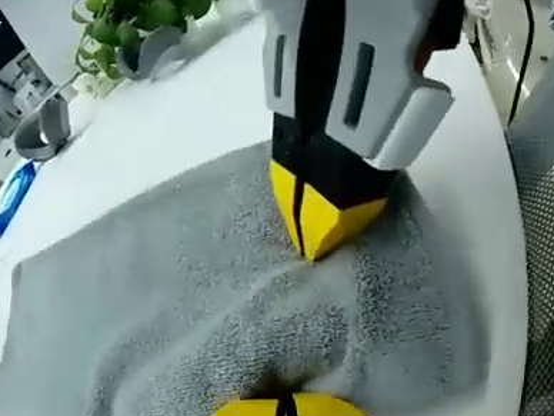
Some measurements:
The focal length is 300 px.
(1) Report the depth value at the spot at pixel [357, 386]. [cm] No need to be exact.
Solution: 10
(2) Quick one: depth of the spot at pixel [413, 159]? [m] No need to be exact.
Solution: 0.08
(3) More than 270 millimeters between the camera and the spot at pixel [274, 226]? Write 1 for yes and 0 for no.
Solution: 0
